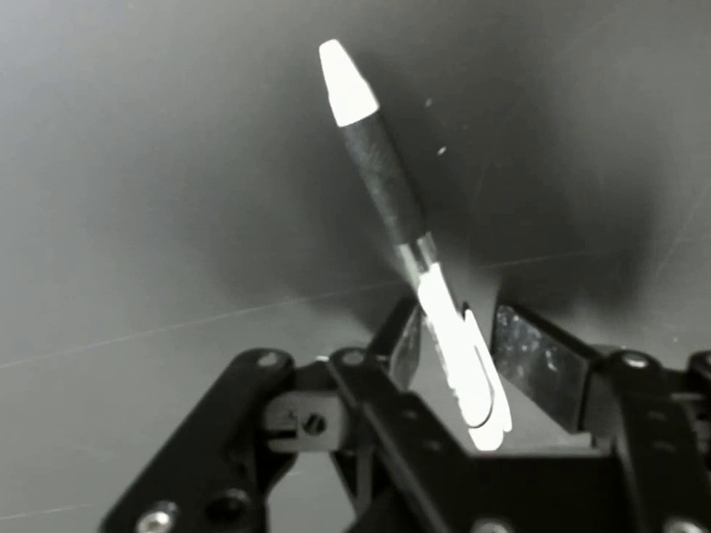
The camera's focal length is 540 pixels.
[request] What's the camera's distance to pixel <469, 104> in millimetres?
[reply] 141 millimetres
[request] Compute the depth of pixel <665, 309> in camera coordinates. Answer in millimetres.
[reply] 161 millimetres
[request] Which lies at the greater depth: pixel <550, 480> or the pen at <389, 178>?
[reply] The pen at <389, 178>
